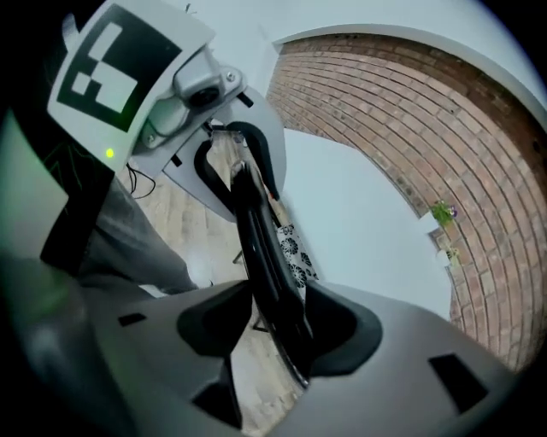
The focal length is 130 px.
[INFO] farther from viewpoint the spot at [356, 270] vs the spot at [174, 233]: the spot at [174, 233]
[INFO] the spot at [232, 246] depth: 893 millimetres
[INFO] nearest pick (the spot at [203, 148], the spot at [341, 187]): the spot at [203, 148]
[INFO] camera-to-spot at [353, 266] distance: 165 millimetres
[INFO] the spot at [282, 183] depth value: 143 millimetres
[INFO] straight-line distance the spot at [353, 266] to the spot at [203, 148]: 229 millimetres
